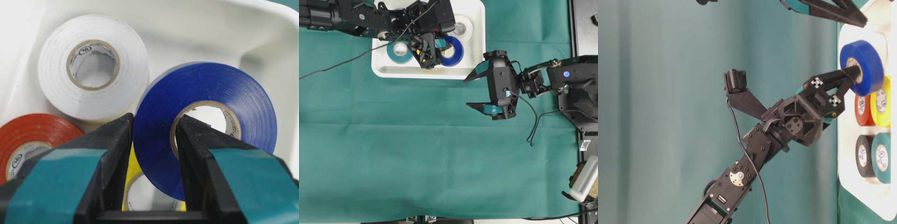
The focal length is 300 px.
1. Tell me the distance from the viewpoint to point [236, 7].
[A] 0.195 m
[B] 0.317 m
[A]
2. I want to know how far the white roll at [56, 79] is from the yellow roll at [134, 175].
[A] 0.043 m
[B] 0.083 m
[B]
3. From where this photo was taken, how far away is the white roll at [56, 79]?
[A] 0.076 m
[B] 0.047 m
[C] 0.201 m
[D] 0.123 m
[C]
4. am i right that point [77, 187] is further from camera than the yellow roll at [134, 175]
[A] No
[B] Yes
[A]
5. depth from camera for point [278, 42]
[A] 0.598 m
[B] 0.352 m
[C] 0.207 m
[C]
